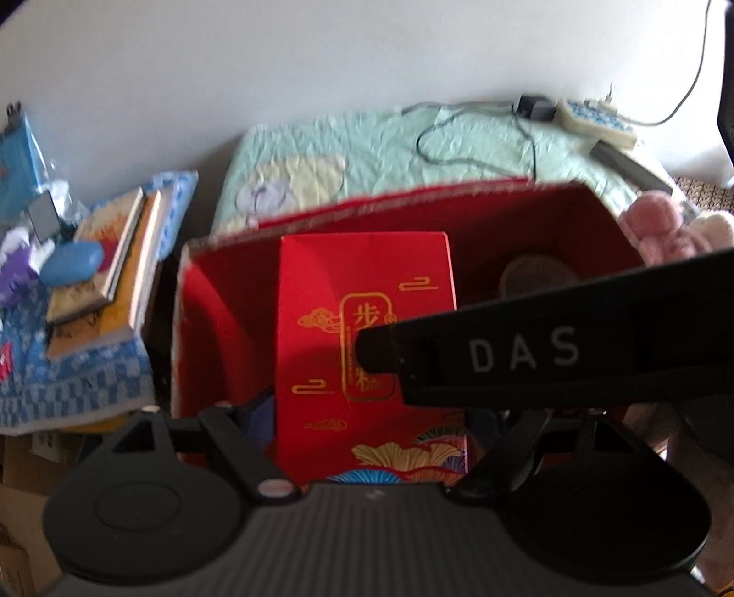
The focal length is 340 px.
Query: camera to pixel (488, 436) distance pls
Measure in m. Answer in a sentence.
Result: Pixel (488, 436) sits 0.107 meters from the camera.
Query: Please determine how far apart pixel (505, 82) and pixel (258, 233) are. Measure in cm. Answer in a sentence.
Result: The estimated distance from pixel (258, 233) to pixel (505, 82) is 57.7 centimeters.
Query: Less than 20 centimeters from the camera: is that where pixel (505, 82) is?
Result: No
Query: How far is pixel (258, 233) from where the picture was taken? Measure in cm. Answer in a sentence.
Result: From where the picture was taken, pixel (258, 233) is about 19.6 centimeters away.
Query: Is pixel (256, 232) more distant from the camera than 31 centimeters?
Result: No
